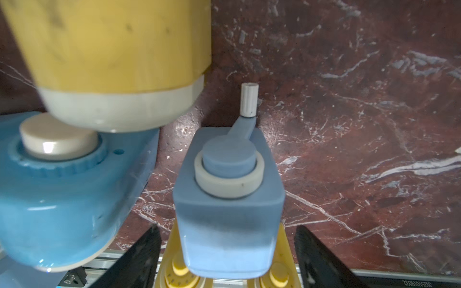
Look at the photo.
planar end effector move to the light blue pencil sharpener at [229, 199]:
0.1cm right / 3.5cm up
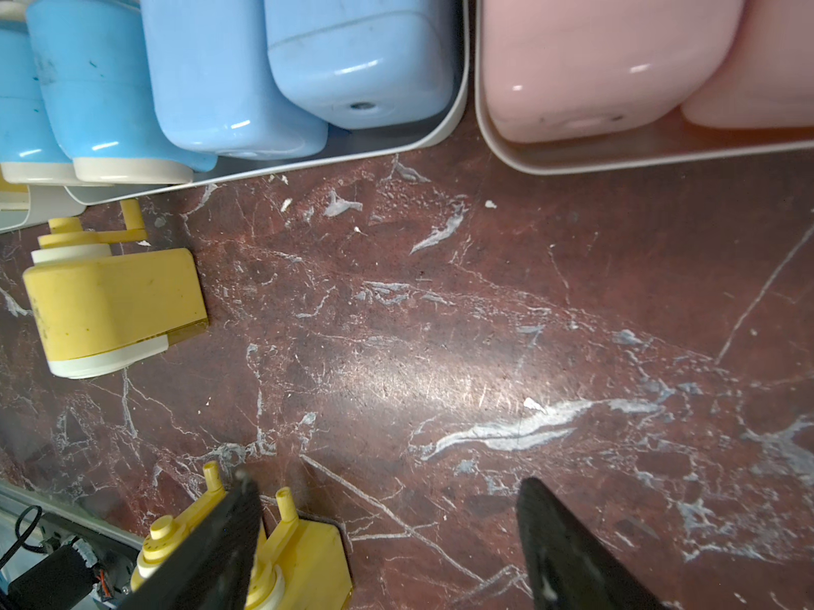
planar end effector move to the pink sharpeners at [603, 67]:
5.0cm right / 9.7cm up
